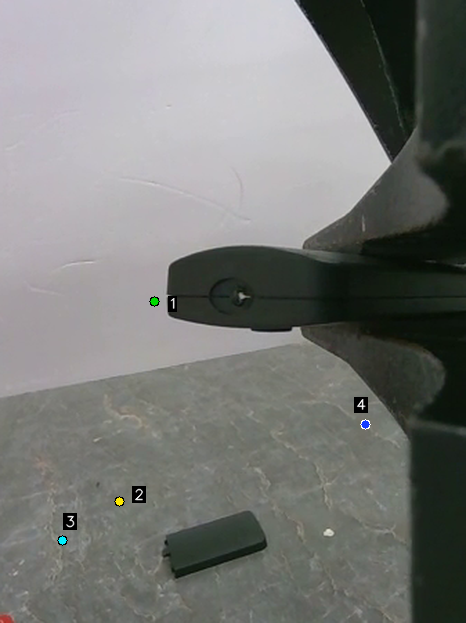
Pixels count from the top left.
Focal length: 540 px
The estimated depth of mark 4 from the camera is 473 millimeters.
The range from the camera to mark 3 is 373 millimeters.
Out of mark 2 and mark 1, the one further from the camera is mark 1.
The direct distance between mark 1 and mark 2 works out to 418 millimeters.
